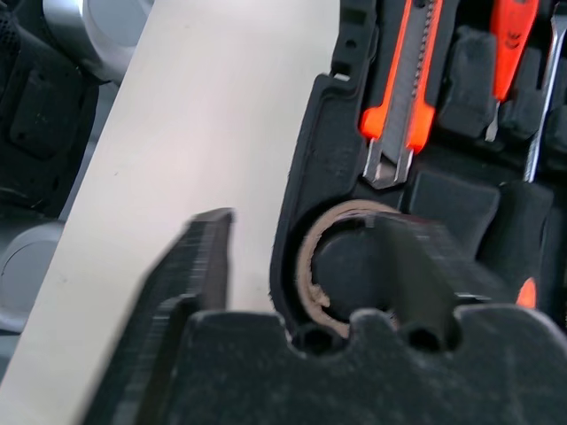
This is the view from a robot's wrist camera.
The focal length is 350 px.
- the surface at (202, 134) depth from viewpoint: 6.3 inches.
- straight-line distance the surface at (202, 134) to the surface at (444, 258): 4.7 inches.
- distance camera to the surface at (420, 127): 5.6 inches.
